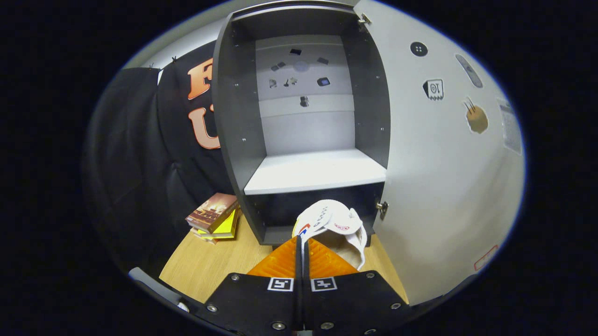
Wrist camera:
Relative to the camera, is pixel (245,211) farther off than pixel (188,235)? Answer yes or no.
no
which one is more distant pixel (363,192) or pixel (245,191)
pixel (363,192)
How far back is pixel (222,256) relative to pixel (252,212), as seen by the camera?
0.078 meters
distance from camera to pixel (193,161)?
0.685 meters
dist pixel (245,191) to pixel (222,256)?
0.360 meters
